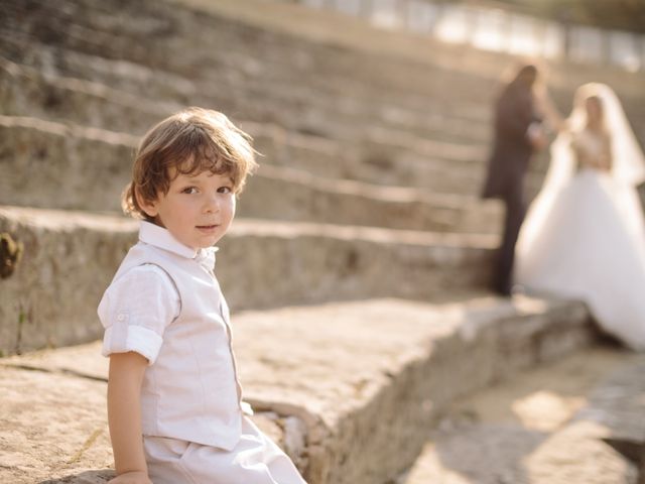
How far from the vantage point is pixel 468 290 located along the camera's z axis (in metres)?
5.55

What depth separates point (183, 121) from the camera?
150cm

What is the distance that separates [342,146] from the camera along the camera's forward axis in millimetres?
6730

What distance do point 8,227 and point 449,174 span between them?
5798 millimetres

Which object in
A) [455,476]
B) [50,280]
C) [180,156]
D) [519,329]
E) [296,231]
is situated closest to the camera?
[180,156]

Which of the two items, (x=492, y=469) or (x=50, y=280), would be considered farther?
(x=492, y=469)

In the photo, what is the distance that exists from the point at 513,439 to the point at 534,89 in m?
3.38

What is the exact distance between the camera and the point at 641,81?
46.8 ft

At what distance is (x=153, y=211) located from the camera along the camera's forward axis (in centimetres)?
154

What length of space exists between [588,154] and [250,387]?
457 cm

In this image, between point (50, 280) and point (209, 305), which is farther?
point (50, 280)

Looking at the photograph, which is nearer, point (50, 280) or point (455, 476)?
point (50, 280)

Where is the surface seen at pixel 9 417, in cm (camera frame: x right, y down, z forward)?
(-72, 40, 161)

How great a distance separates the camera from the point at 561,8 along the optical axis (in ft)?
60.8

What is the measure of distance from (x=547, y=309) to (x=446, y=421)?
1968 millimetres

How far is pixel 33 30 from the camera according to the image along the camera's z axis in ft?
14.6

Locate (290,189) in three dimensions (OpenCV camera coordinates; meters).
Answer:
(-0.21, -0.35, 4.66)

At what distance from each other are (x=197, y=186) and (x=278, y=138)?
12.6 feet

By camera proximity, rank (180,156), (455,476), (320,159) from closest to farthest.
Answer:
(180,156), (455,476), (320,159)

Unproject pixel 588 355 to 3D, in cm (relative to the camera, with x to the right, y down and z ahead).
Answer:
(201, 86, 535)

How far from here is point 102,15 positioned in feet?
19.2

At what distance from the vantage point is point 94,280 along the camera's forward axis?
2.52 meters

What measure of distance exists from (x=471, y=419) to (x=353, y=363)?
1.25 m
